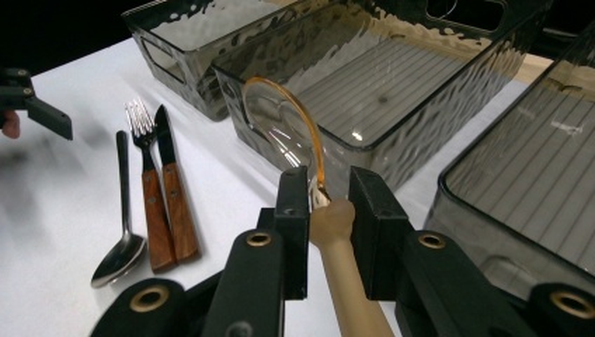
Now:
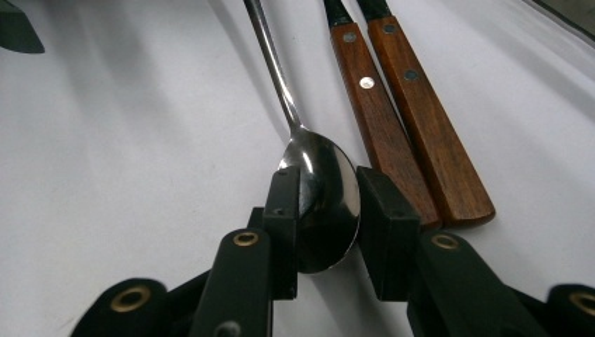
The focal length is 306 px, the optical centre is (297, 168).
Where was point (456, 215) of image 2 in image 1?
[178, 257]
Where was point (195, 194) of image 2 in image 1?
[53, 280]
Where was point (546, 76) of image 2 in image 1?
[246, 180]
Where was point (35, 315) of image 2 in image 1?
out of view
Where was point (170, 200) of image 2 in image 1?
[37, 287]
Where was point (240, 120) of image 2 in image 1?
[87, 233]
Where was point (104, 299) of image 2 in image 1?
on the gripper
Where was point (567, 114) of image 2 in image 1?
[251, 197]
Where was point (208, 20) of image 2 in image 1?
[78, 178]
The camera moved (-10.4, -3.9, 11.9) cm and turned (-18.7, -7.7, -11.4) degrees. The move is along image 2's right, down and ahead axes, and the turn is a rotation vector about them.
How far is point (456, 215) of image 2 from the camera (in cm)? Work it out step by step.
In image 1: (178, 257)
Lens distortion: small
Without the rotation = (178, 257) rotated by (18.7, 7.7, 11.4) degrees = (221, 134)
Shift in x = 221 - 456 = -235 px
Pixels from centre = 221 - 297 = -76 px
Depth = (focal length * move right - pixels from centre * move ahead) / shift = (306 * (-10.4) - (-76) * 11.9) / (-235) = (-3182.4 - (-904.4)) / (-235) = -2278 / (-235) = 9.7 cm
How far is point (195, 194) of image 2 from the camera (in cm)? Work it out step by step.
In image 1: (53, 280)
Lens distortion: small
Without the rotation = (53, 280) rotated by (18.7, 7.7, 11.4) degrees = (116, 131)
Shift in x = 116 - 195 = -79 px
Pixels from centre = 116 - 297 = -181 px
Depth = (focal length * move right - pixels from centre * move ahead) / shift = (306 * (-10.4) - (-181) * 11.9) / (-79) = (-3182.4 - (-2153.9)) / (-79) = -1028.5 / (-79) = 13.0 cm
